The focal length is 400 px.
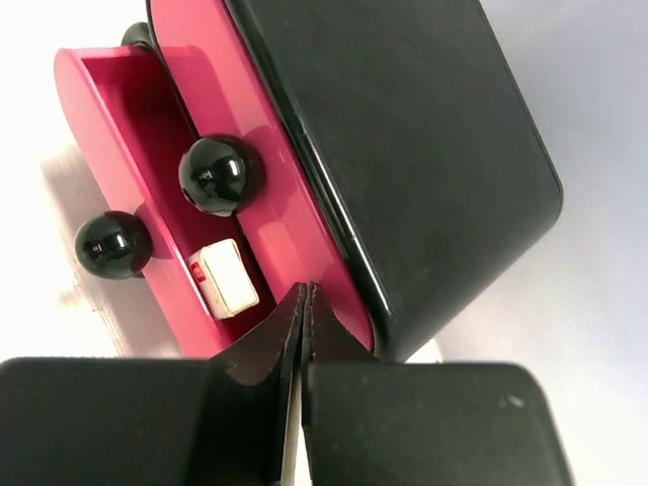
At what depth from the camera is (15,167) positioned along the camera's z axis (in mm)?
237

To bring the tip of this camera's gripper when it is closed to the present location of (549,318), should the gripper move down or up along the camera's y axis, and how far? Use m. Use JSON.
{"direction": "down", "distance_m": 0.041}

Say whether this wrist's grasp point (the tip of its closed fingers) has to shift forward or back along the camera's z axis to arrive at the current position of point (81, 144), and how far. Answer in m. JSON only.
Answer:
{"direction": "forward", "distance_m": 0.044}

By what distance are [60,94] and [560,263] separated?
345 mm

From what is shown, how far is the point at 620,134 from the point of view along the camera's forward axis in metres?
0.257

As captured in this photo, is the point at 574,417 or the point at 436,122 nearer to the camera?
the point at 436,122

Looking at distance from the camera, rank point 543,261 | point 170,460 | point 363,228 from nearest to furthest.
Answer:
point 170,460 → point 363,228 → point 543,261

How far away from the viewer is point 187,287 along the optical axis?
0.164 metres

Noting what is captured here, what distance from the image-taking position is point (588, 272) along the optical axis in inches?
11.65

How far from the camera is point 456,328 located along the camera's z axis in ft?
1.316

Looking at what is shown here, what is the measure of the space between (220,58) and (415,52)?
0.094 m

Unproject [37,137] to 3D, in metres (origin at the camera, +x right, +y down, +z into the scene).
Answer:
(-0.181, -0.071, 0.247)

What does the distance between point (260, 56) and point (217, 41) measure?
2.2 cm

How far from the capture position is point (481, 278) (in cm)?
17.9

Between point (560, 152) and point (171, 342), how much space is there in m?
0.305

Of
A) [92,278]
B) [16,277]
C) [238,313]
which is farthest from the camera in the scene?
[92,278]

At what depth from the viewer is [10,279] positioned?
221 mm

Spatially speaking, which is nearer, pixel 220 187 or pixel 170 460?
pixel 170 460

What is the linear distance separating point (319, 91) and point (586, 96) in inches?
8.76

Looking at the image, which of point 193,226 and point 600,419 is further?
point 600,419

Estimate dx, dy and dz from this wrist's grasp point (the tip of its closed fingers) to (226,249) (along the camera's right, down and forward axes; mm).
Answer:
(-35, -16, 17)

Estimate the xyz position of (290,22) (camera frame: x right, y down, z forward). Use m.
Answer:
(-0.012, -0.081, 0.140)

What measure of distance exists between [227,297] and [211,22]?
0.103m

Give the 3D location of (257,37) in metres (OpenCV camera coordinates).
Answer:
(-0.022, -0.071, 0.132)

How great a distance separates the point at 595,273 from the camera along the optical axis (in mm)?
293

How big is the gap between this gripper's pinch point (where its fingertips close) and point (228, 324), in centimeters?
4.0

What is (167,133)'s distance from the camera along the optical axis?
0.657 ft
